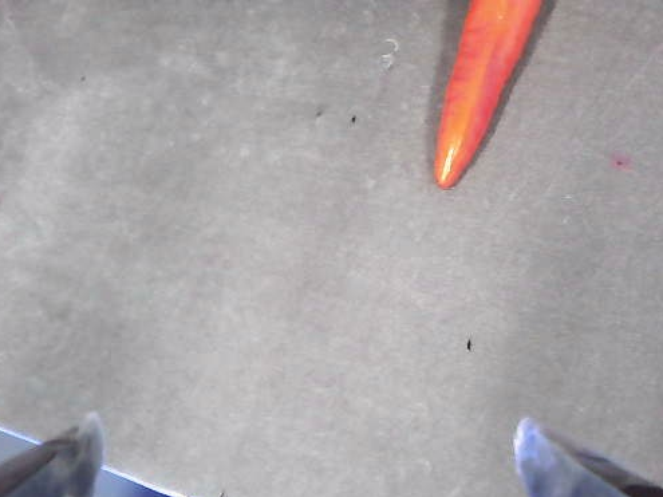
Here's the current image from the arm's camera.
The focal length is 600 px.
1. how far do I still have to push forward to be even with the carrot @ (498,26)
26.7 centimeters forward.
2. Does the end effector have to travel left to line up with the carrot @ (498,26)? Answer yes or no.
No
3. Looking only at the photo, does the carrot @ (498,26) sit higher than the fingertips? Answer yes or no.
Yes.
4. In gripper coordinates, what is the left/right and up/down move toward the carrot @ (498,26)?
10.5 centimeters right, then 10.3 centimeters up.
